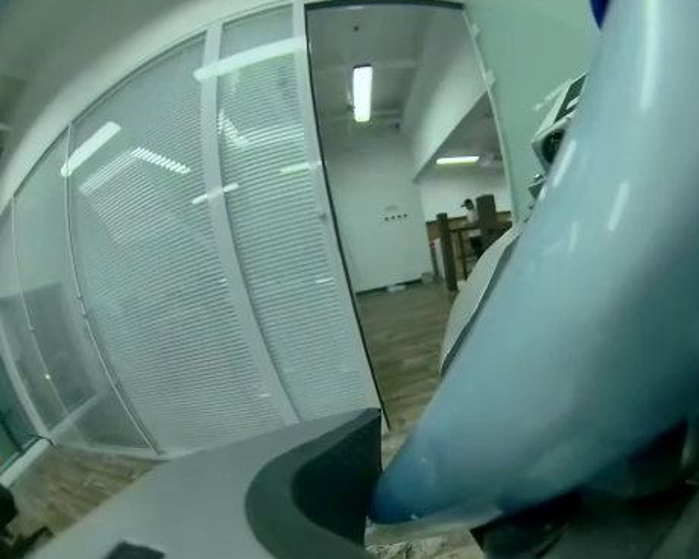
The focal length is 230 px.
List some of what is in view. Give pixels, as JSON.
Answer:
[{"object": "thick pale-blue shaft", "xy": [645, 258]}]

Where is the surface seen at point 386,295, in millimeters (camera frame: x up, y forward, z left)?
(-317, 4531, -732)

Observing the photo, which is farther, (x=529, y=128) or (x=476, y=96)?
(x=476, y=96)

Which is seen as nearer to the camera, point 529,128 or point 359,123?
point 529,128

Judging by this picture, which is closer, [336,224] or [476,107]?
[336,224]

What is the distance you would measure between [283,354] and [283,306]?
24.9cm

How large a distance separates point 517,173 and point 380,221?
152.59 inches

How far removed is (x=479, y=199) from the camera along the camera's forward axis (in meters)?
2.110

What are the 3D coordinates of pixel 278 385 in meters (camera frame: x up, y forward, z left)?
(-0.536, 1.140, 0.384)

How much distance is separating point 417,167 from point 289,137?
388.4 centimetres

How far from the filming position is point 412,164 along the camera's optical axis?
14.745 ft

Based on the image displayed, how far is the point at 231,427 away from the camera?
3.958 ft

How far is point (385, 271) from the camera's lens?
4.856m

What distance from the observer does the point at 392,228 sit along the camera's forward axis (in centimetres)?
474.0

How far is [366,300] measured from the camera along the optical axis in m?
4.615

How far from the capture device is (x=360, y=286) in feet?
16.055

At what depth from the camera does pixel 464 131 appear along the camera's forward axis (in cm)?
238.2

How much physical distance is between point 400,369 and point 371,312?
1.906m
